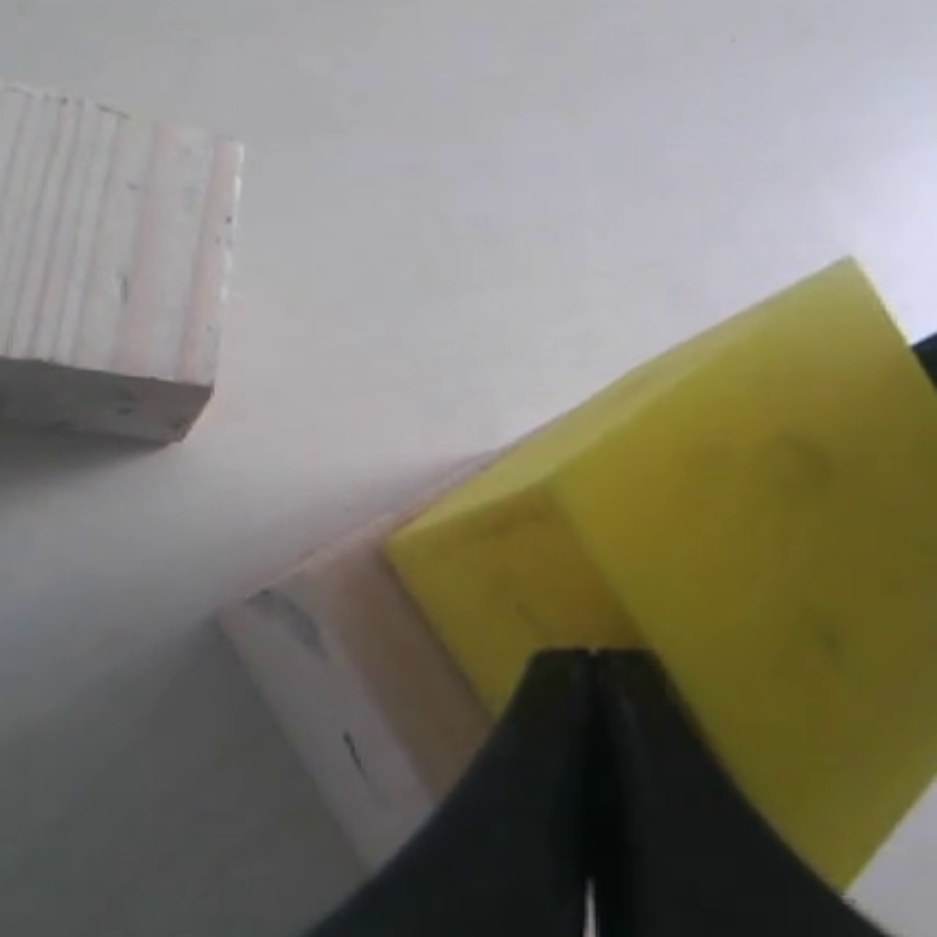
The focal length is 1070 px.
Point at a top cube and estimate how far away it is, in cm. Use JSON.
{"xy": [73, 261], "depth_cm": 18.9}
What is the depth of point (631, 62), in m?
0.323
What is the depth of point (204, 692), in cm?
22.9
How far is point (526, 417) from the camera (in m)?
0.279
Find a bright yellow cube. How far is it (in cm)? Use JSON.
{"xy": [767, 513], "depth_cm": 12.6}
